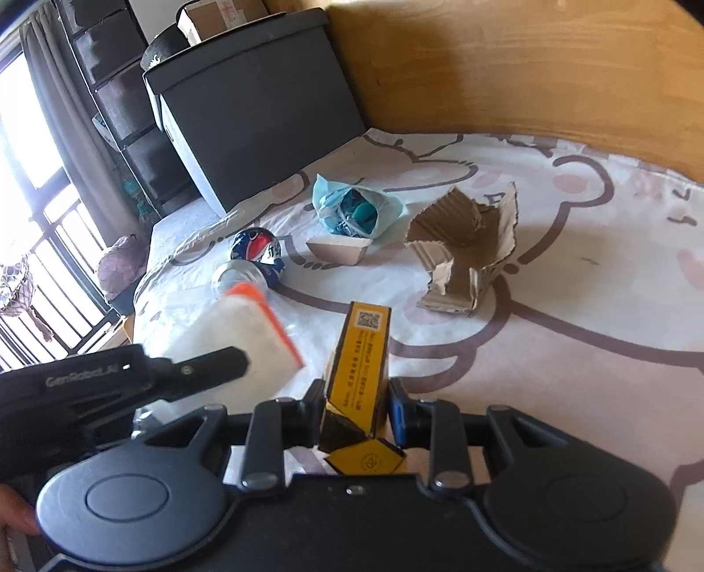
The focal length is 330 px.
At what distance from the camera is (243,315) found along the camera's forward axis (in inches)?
7.40

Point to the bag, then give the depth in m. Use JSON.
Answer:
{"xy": [238, 330], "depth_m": 0.184}

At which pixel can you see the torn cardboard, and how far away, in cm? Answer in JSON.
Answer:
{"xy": [467, 251], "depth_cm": 24.1}

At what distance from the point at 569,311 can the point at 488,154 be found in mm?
299

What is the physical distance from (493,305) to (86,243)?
6.960 ft

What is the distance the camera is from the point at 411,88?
18.79 inches

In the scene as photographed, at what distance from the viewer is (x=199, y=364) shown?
15.4cm

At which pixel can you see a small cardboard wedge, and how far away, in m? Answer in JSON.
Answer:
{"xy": [339, 251], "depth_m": 0.321}

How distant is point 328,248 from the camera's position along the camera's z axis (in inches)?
12.95

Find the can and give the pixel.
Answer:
(258, 255)

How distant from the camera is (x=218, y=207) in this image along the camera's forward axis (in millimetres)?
594

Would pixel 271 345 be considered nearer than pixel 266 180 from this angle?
Yes

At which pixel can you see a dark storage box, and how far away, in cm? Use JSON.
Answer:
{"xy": [255, 101], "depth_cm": 49.4}

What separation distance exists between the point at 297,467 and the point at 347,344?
0.278 ft

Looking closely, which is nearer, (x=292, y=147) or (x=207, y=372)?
(x=207, y=372)

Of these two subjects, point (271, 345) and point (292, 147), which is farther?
point (292, 147)

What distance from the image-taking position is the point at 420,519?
4.6cm

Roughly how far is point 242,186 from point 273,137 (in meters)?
0.110

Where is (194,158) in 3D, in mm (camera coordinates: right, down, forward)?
(-297, -264, 491)

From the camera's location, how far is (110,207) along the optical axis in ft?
4.319

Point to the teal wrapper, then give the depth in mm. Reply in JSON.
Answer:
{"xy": [357, 209], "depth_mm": 308}

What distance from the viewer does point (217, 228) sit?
53.6 cm

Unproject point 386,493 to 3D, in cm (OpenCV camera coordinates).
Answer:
(0.5, 3.5, 5.4)
